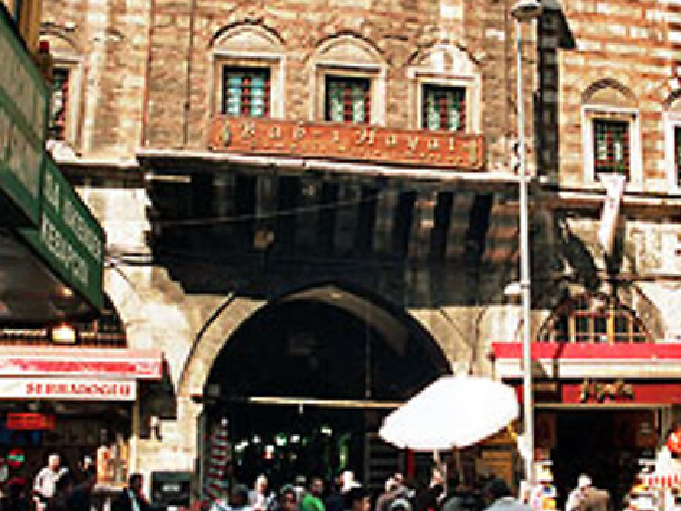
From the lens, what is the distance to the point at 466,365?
61.3 ft

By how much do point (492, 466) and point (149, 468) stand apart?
6.80 meters

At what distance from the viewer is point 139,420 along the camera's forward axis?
58.9 feet

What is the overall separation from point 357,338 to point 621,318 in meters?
6.78

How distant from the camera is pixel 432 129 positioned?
18.9m

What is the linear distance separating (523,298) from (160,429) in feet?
24.5

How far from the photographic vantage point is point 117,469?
1849 cm

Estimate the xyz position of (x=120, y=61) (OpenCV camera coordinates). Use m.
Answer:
(-4.56, -4.07, 19.66)

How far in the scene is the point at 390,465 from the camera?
2099 centimetres

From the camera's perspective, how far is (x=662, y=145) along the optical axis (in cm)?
2010

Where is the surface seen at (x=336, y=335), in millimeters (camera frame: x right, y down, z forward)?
(-54, 2016, 22794)

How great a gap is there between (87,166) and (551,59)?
10.3 metres

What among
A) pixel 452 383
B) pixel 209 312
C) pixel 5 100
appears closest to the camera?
pixel 5 100

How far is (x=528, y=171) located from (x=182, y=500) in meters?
9.09

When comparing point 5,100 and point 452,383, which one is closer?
point 5,100

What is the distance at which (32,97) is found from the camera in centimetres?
694

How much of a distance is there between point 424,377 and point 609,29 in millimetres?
9155

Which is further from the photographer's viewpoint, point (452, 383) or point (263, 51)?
point (263, 51)

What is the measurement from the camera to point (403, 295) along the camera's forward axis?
1898cm

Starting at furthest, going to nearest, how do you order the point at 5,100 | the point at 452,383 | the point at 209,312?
the point at 209,312
the point at 452,383
the point at 5,100

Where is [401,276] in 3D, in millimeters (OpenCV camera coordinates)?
(1321, 443, 19042)

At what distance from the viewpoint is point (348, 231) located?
18.7 metres
